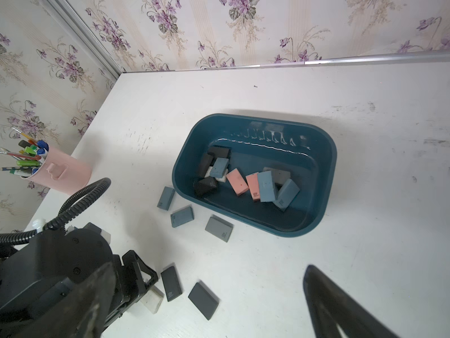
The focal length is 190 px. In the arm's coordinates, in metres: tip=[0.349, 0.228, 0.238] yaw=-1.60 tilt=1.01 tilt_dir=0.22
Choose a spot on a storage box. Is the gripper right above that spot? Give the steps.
Storage box: at (269, 146)
Going straight down, the gripper lands at: (261, 278)
Gap right in the picture ≈ 0.042 m
Gap up in the picture ≈ 0.207 m
Picture right, in the arm's axes = (cos(yaw), sin(yaw)) = (cos(-1.60), sin(-1.60)) = (-0.029, -1.000)
Picture up, in the arm's axes = (-sin(yaw), cos(yaw)) = (1.000, -0.029)
Move = gap right × picture right + gap up × picture up = 0.042 × (-0.029, -1.000) + 0.207 × (1.000, -0.029) = (0.206, -0.048) m
New position = tip + move = (0.349, 0.228) + (0.206, -0.048) = (0.555, 0.180) m
Distance to move = √(0.206² + (-0.048)²) = 0.212 m
Lined up (within 0.02 m)? 0.212 ≥ 0.02, so no
